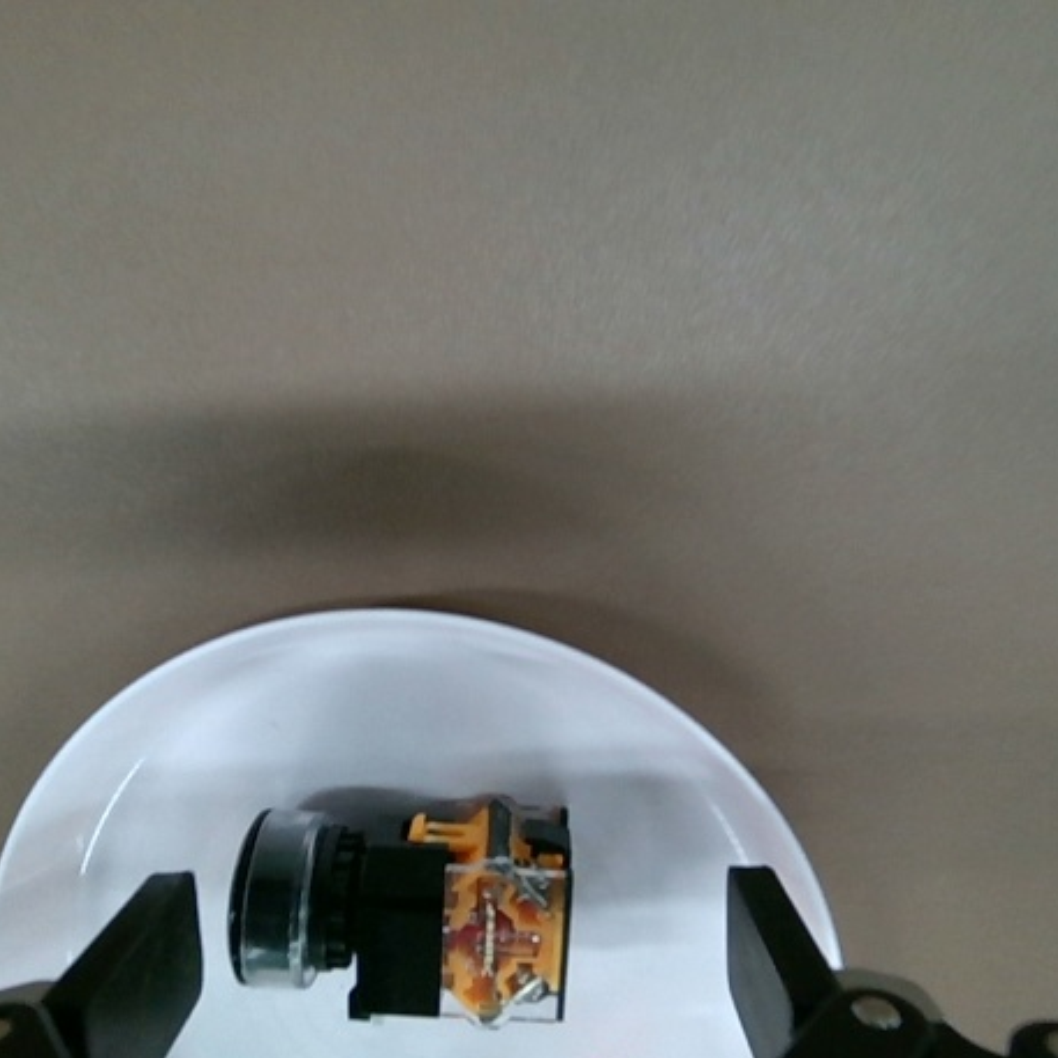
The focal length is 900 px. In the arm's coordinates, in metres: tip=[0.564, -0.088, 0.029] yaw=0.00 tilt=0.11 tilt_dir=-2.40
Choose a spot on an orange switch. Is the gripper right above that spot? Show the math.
Orange switch: pixel (403, 915)
Where the gripper would land: (481, 807)
Offset right in the picture ≈ -0.013 m
Offset up in the picture ≈ -0.014 m
Picture right, in the arm's axes = (cos(yaw), sin(yaw)) = (cos(0.00), sin(0.00)) = (1.000, 0.000)
Picture up, in the arm's axes = (-sin(yaw), cos(yaw)) = (0.000, 1.000)
Move = offset right × picture right + offset up × picture up = -0.013 × (1.000, 0.000) + (-0.014) × (0.000, 1.000) = (-0.013, -0.014) m
Goal = tip + move = (0.564, -0.088) + (-0.013, -0.014) = (0.551, -0.102) m
Distance to move = √((-0.013)² + (-0.014)²) = 0.019 m
Lined up (within 0.02 m)? 0.019 < 0.02, so yes
